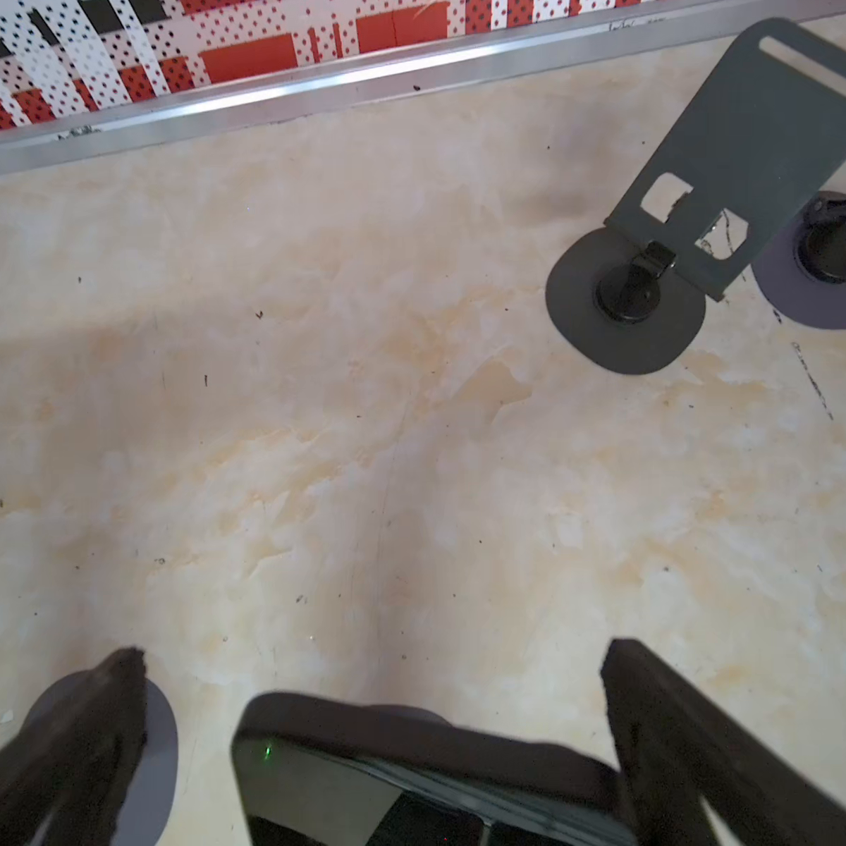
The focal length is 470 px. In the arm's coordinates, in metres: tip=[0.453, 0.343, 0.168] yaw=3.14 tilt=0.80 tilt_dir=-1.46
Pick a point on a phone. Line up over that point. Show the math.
Phone: at (395, 769)
Spot straight below the gripper: (371, 684)
Error right in the image ~ 0.005 m
Error up in the image ~ -0.009 m
Image right, in the arm's axes = (cos(yaw), sin(yaw)) = (cos(3.14), sin(3.14)) = (-1.000, 0.002)
Image up, in the arm's axes = (-sin(yaw), cos(yaw)) = (-0.002, -1.000)
Move = error right * image right + error up * image up = 0.005 * (-1.000, 0.002) + (-0.009) * (-0.002, -1.000) = (-0.005, 0.009) m
Target = tip + move = (0.453, 0.343) + (-0.005, 0.009) = (0.448, 0.352) m
Distance to move = sqrt((-0.005)**2 + 0.009**2) = 0.010 m
Lined up to begin with (within 0.02 m)? 0.010 < 0.02, so yes
